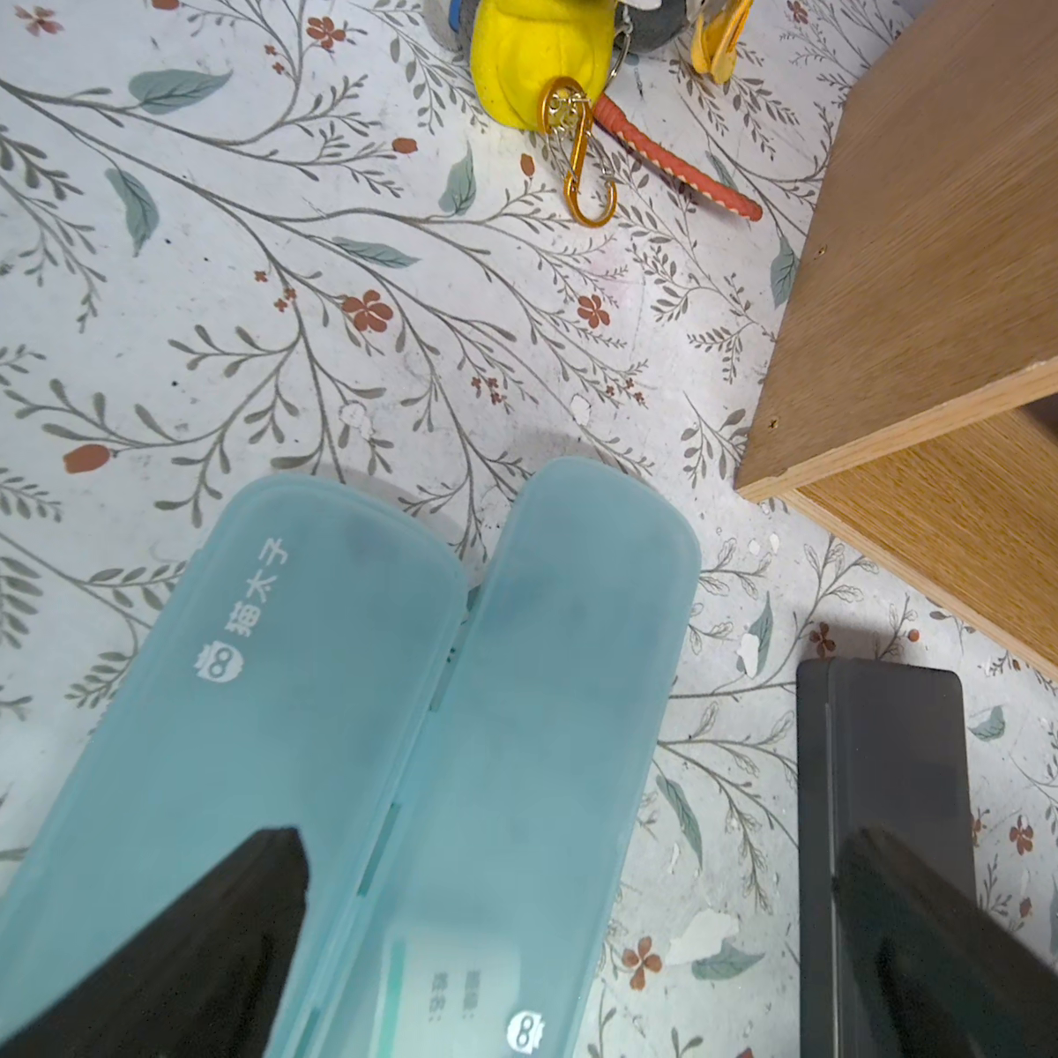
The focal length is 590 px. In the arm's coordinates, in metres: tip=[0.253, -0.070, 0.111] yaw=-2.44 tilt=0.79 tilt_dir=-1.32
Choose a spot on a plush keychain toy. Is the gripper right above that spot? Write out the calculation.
Plush keychain toy: at (542, 46)
Going straight down, the gripper lands at: (464, 769)
Gap right in the picture ≈ 0.013 m
Gap up in the picture ≈ 0.231 m
Picture right, in the arm's axes = (cos(yaw), sin(yaw)) = (cos(-2.44), sin(-2.44)) = (-0.764, -0.645)
Picture up, in the arm's axes = (-sin(yaw), cos(yaw)) = (0.645, -0.764)
Move = gap right × picture right + gap up × picture up = 0.013 × (-0.764, -0.645) + 0.231 × (0.645, -0.764) = (0.139, -0.185) m
Goal = tip + move = (0.253, -0.070) + (0.139, -0.185) = (0.392, -0.255) m
Length of the move = √(0.139² + (-0.185)²) = 0.231 m
Lined up (within 0.02 m)? 0.231 ≥ 0.02, so no
